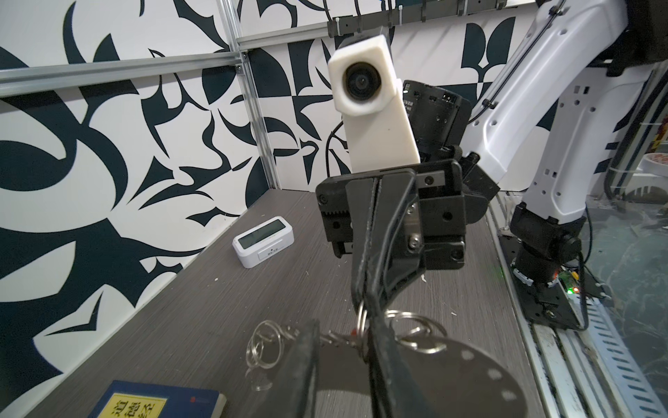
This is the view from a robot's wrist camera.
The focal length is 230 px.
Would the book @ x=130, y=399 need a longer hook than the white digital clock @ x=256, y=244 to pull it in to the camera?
No.
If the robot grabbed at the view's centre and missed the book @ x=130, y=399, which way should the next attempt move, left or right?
Left.
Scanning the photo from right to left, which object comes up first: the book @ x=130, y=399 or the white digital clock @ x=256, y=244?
The white digital clock.
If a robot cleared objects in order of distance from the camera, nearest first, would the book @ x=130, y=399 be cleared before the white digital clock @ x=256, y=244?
Yes.
